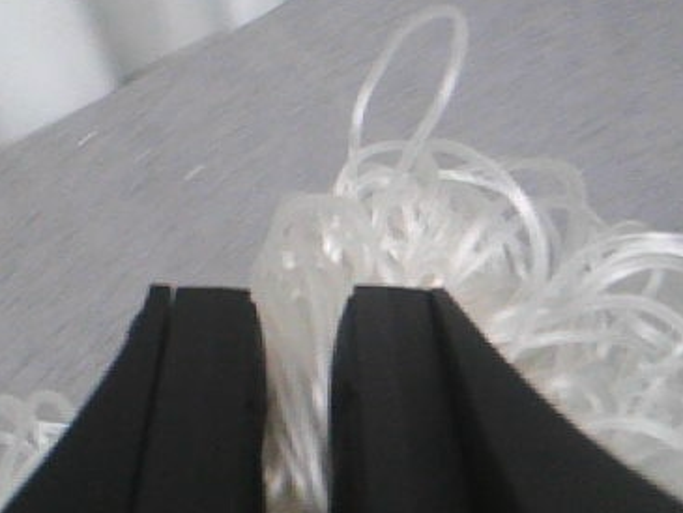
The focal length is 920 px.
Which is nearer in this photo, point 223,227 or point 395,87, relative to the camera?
point 223,227

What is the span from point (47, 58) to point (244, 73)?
11.8 cm

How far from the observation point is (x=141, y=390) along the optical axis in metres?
0.091

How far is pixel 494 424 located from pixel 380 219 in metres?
0.087

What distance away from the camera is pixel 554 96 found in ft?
1.670

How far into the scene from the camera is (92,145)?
1.745 feet

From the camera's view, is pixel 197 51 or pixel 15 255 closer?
pixel 15 255

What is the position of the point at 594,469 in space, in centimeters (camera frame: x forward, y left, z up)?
(8.1, -2.1, -1.7)

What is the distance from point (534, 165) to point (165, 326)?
0.395 meters

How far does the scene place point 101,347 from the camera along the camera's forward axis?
43.7 centimetres

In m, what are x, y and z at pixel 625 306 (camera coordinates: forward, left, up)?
(0.223, -0.067, -0.011)

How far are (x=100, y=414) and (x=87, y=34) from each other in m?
0.480

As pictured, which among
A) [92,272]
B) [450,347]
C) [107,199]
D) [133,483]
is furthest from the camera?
[107,199]

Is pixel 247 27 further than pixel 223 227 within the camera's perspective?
Yes

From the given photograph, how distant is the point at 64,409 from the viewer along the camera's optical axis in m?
0.418

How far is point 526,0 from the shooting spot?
22.39 inches

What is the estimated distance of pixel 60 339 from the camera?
0.443 m

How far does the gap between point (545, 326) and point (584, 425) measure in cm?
2.4

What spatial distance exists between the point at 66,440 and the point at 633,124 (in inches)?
17.75

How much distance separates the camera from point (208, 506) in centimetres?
7.9

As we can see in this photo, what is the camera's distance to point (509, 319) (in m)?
0.183

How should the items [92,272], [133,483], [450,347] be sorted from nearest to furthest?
[133,483]
[450,347]
[92,272]

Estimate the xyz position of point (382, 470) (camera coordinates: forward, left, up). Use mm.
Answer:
(87, -4, -19)
